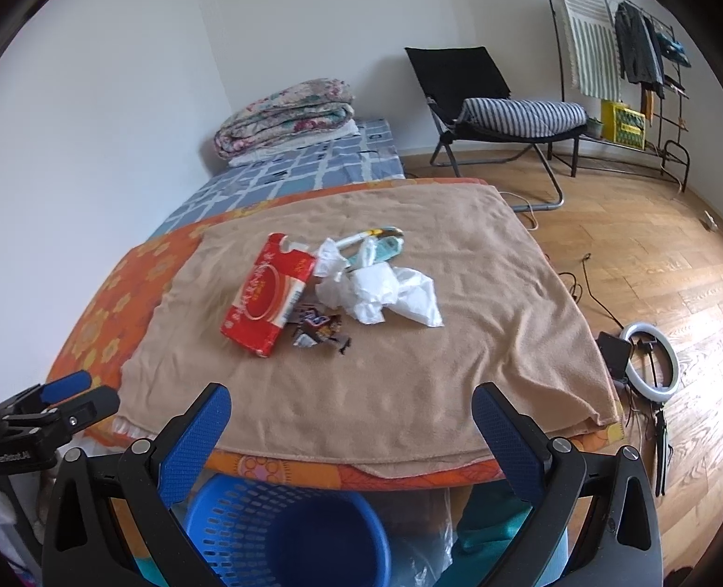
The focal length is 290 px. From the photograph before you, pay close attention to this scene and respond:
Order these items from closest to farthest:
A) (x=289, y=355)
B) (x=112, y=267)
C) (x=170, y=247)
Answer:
(x=289, y=355)
(x=170, y=247)
(x=112, y=267)

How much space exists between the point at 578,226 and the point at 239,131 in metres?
1.637

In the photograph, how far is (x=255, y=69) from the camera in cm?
136.2

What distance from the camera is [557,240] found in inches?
34.36

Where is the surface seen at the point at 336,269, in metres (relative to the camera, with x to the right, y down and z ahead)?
(-0.031, -0.030, 0.362)

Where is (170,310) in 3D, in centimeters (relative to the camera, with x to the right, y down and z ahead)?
(-33.8, 2.8, 42.6)

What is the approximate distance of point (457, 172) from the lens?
3.694ft

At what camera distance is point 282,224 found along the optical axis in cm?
55.1

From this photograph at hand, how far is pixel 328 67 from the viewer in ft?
4.566

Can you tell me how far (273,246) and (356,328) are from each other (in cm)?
15.6

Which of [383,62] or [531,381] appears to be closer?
[531,381]

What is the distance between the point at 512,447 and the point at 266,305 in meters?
0.305

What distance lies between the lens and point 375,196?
571 millimetres

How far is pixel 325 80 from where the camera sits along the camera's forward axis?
1.060 m

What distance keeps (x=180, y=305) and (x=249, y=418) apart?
27.8 centimetres

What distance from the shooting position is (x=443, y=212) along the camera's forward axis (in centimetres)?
48.5

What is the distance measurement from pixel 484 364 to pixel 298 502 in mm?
394

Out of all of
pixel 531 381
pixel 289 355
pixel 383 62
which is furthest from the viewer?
pixel 383 62

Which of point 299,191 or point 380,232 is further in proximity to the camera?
point 299,191

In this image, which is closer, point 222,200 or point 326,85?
point 222,200

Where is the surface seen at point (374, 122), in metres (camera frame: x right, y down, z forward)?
(0.081, -1.011, 1.479)

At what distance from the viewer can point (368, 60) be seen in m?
1.352

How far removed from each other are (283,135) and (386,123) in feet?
1.887
